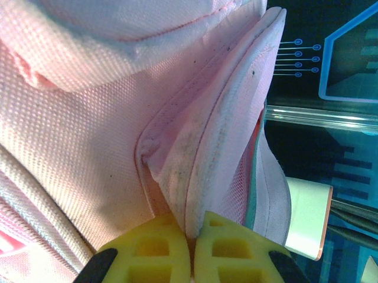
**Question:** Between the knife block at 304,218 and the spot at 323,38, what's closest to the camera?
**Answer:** the knife block at 304,218

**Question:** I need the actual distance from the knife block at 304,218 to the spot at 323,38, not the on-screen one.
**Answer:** 385 mm

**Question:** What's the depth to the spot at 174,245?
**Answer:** 65 mm

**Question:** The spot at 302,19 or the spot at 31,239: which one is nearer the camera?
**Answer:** the spot at 31,239

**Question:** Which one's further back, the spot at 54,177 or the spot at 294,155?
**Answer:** the spot at 294,155

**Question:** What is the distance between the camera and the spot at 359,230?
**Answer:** 440 mm

